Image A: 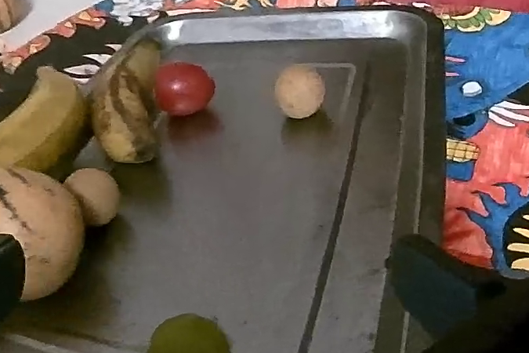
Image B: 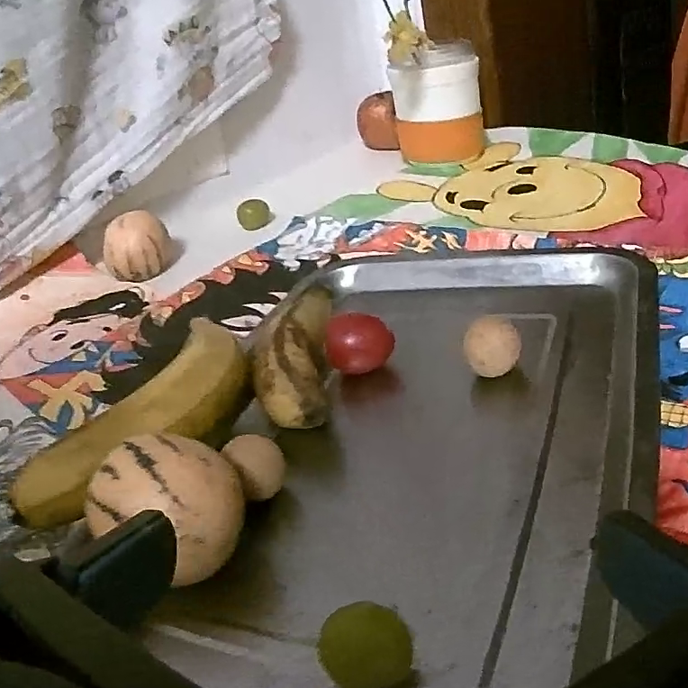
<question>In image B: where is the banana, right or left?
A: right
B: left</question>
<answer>B</answer>
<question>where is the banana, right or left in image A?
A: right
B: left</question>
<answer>B</answer>
